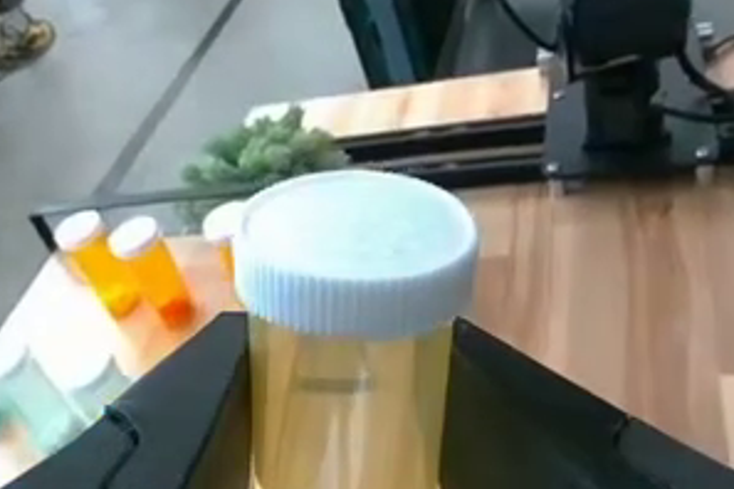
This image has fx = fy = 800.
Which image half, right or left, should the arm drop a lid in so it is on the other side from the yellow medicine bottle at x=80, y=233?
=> right
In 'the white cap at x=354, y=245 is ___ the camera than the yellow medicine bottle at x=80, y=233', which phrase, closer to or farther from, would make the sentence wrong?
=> farther from
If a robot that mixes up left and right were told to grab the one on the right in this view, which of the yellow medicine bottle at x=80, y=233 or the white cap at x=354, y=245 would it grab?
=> the yellow medicine bottle
